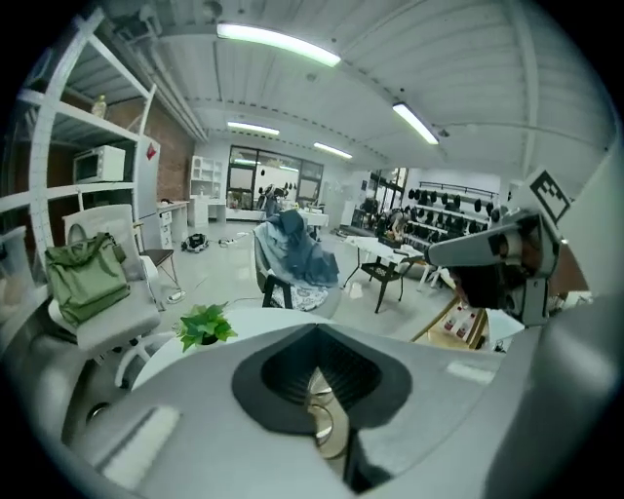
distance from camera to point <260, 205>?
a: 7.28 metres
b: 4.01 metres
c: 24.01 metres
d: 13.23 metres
b
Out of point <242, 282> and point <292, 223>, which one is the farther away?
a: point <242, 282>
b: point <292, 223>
a
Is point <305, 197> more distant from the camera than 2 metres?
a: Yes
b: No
a
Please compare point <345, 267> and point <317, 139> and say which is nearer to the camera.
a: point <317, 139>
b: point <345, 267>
b
